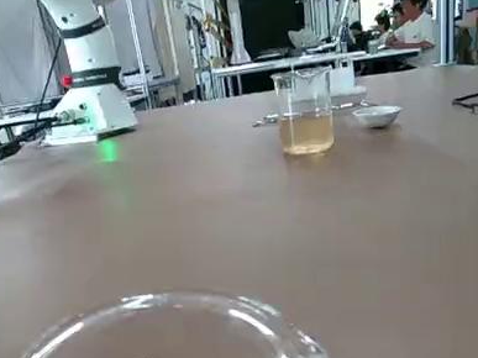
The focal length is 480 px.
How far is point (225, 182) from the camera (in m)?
0.549
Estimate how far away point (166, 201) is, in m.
0.505
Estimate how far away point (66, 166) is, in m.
0.819
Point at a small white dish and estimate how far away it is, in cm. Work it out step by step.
Pixel: (374, 117)
Opposite edges: (355, 117), (397, 117)
Span in pixels = 397 - 355 = 42 px
True span ~ 5.9 cm
Distance = focal length * true span / span in pixels = 480 * 5.9 / 42 = 67.4 cm
